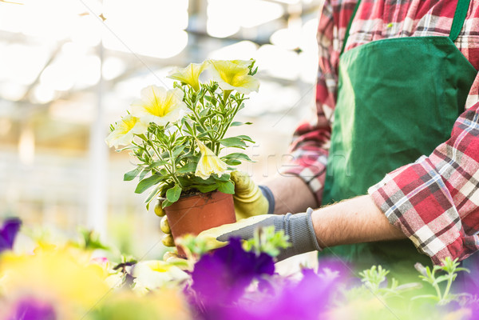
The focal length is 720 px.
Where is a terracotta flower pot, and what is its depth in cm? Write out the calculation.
Position in the image: (199, 214)
Edge pixels: (169, 224), (232, 202)
Size in the image = sqrt((232 - 169)**2 + (224 - 202)**2) = 67 px
Actual size ~ 11.1 cm
Distance from the camera = focal length * actual size / size in the image = 720 * 11.1 / 67 = 119.3 cm
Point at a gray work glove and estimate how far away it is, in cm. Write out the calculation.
Position in the image: (279, 222)
Edge pixels: (201, 232), (314, 234)
Size in the image = sqrt((314 - 201)**2 + (234 - 232)**2) = 113 px
Actual size ~ 20.0 cm
Distance from the camera = focal length * actual size / size in the image = 720 * 20.0 / 113 = 127.4 cm
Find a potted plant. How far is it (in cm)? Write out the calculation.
Position in the image: (189, 142)
Edge pixels: (180, 252), (207, 60)
Size in the image = sqrt((207 - 180)**2 + (252 - 60)**2) = 194 px
Actual size ~ 30.5 cm
Distance from the camera = focal length * actual size / size in the image = 720 * 30.5 / 194 = 113.2 cm
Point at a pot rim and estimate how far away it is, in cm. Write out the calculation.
Position in the image: (199, 202)
Edge pixels: (164, 208), (231, 194)
Size in the image = sqrt((231 - 164)**2 + (208 - 194)**2) = 68 px
Actual size ~ 11.3 cm
Distance from the camera = focal length * actual size / size in the image = 720 * 11.3 / 68 = 119.6 cm
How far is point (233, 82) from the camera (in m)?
1.095
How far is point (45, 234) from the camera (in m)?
0.853
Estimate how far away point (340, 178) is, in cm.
159.3
